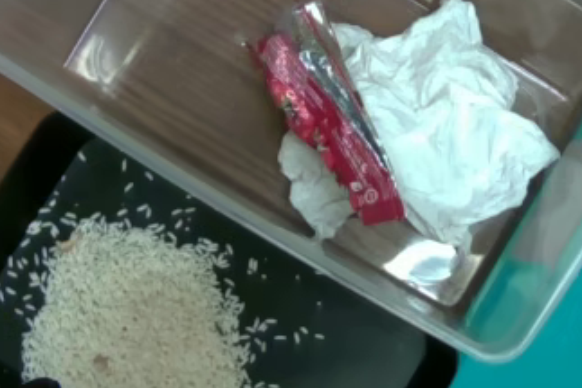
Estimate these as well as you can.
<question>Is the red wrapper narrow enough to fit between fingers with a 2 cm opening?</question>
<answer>no</answer>
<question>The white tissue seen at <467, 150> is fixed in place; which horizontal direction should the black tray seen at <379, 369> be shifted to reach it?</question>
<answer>right</answer>
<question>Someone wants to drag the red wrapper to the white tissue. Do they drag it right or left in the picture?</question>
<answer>right</answer>
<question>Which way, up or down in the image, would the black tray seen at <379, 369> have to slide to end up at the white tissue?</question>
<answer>up</answer>
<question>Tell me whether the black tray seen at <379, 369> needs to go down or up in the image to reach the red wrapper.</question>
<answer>up</answer>
